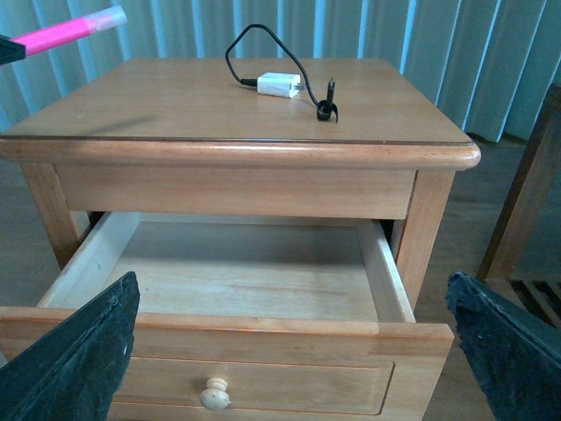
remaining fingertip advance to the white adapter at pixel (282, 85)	40.3 cm
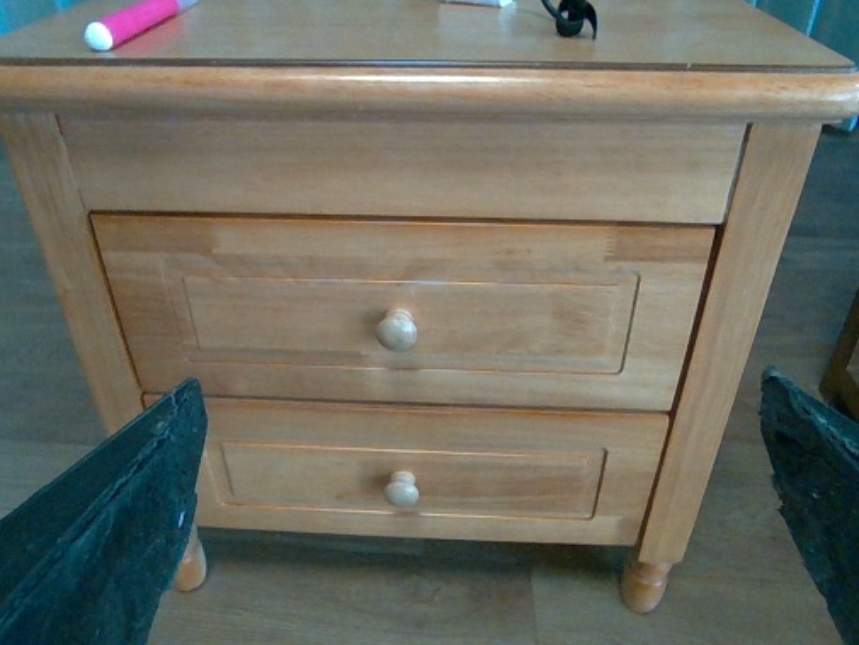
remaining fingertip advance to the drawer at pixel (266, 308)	27.7 cm
